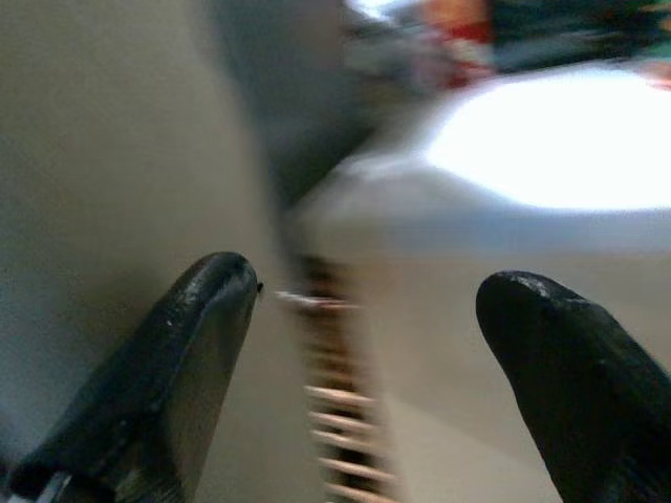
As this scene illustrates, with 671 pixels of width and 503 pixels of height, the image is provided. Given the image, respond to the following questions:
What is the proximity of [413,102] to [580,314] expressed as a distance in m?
0.80

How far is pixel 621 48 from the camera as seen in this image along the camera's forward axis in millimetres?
863

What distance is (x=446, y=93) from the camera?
2.754ft

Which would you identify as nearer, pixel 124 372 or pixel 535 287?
pixel 124 372

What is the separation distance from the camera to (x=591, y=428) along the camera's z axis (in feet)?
0.21

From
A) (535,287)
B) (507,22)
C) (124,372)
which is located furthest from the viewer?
(507,22)

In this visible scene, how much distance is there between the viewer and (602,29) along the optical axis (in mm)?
870

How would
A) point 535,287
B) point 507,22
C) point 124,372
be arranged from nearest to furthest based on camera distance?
point 124,372 → point 535,287 → point 507,22

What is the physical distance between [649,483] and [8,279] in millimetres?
101

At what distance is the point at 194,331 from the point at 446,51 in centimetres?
92.7

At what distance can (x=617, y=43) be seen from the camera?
0.87 m

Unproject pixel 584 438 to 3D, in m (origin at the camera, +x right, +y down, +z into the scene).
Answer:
(0.039, 0.030, 0.067)

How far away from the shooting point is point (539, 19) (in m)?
0.90

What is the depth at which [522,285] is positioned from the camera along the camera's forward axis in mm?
85

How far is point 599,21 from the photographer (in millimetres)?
871

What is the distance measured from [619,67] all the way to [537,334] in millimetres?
920

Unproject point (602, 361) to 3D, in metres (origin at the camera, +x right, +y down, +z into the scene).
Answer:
(0.040, 0.017, 0.064)

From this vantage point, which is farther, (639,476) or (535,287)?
(535,287)

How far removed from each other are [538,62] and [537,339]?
102.0 cm

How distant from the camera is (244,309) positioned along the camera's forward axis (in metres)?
0.09

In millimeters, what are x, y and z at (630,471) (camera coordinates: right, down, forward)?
(40, 31, 58)

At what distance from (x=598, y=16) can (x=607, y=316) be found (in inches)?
41.16
